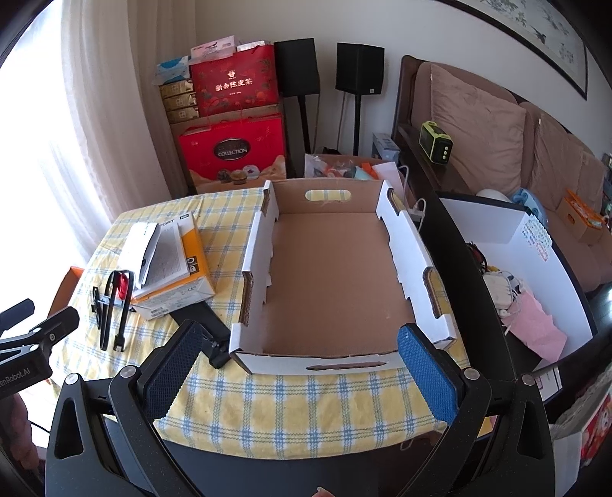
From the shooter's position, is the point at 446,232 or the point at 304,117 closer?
the point at 446,232

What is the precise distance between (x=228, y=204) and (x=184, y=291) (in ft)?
0.679

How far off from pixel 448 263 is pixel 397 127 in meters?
0.842

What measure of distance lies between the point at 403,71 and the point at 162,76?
0.975m

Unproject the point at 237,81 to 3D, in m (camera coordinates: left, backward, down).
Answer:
(0.195, -0.568, -0.535)

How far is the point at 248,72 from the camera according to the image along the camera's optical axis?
548 mm

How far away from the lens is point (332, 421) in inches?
6.54

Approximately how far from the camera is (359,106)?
83.3 cm

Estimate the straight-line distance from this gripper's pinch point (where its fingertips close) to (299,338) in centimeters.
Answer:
10.9

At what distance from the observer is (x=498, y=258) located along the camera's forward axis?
380mm

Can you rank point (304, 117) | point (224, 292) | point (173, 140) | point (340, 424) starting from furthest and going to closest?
point (304, 117)
point (173, 140)
point (224, 292)
point (340, 424)

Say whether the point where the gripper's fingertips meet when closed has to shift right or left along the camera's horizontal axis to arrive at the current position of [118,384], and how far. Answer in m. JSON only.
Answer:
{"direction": "left", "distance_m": 0.061}

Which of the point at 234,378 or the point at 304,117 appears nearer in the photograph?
the point at 234,378

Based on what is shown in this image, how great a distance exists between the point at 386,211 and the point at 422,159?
421 mm

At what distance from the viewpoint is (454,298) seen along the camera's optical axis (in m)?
0.277

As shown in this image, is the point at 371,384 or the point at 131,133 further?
the point at 131,133

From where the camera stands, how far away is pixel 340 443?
0.497 ft

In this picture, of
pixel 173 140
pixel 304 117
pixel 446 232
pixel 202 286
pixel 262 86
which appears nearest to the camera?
pixel 202 286

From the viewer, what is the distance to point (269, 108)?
64.4 centimetres

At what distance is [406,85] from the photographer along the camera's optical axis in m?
0.776

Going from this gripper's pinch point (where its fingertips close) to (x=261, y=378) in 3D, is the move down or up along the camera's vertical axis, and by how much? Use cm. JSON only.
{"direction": "down", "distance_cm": 8.2}

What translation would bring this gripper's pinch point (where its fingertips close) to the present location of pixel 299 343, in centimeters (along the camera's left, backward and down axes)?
(0.2, -9.3, 5.3)

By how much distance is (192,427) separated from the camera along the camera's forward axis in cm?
15.8

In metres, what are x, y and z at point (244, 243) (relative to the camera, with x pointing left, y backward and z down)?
(0.080, -0.330, -0.015)

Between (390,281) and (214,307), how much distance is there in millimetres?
212

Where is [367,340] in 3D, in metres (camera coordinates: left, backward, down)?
(-0.068, -0.221, 0.087)

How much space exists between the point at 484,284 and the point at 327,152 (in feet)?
3.136
